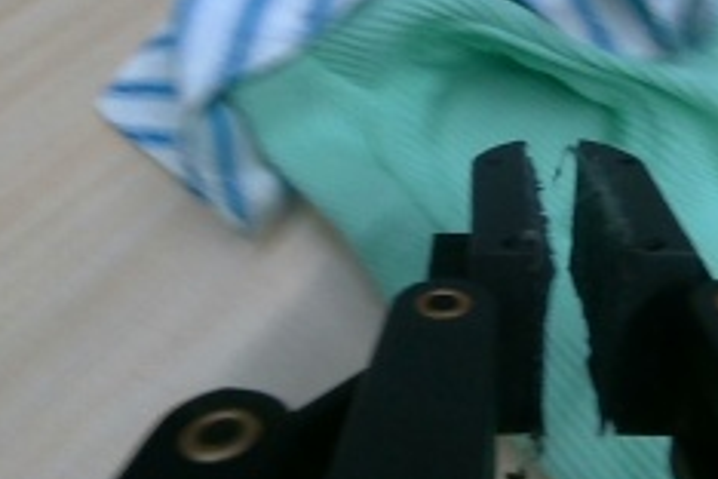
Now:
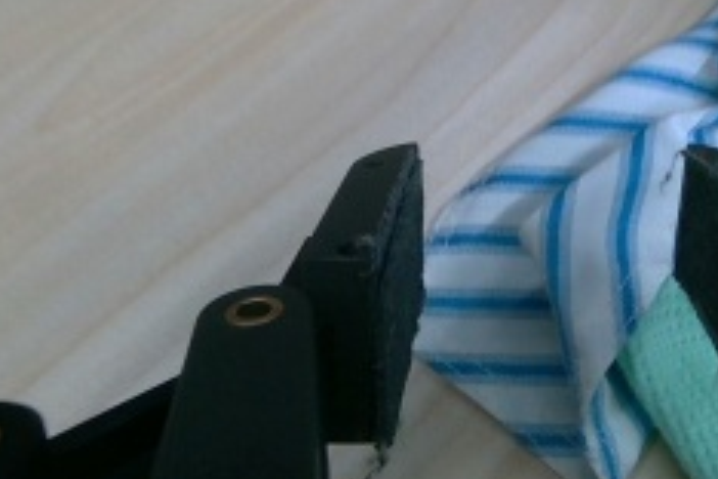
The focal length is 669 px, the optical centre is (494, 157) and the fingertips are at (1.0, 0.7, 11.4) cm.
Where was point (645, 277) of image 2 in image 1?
[260, 49]
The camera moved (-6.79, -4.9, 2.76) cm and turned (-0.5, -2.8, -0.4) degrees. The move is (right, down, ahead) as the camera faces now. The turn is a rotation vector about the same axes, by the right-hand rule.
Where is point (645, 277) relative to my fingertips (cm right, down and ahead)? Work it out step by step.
Same point in image 1: (260, 49)
Lens distortion: small
Without the rotation = (260, 49) rotated by (0.5, 2.8, 0.4) degrees = (297, 43)
Shift in x = 297 − 645 = -348 px
Pixels from centre = 297 − 494 = -197 px
Depth = (focal length × move right − pixels from centre × move ahead) ÷ shift = (669 × (-6.79) − (-197) × 2.76) ÷ (-348) = (-4542.51 − (-543.72)) ÷ (-348) = -3998.79 ÷ (-348) = 11.5 cm
Right of the camera = (x − centre x) × depth ÷ focal length = (645 − 494) × 11.5 ÷ 669 = 2.6 cm
Down from the camera = (y − centre y) × depth ÷ focal length = (277 − 157) × 11.5 ÷ 669 = 2.1 cm
Offset = (right, down, depth) − fingertips = (2.6, 2.1, 11.5) − (1.0, 0.7, 11.4) = (1.6, 1.4, 0.1) cm
If I closed now, would that point be between the fingertips? maybe
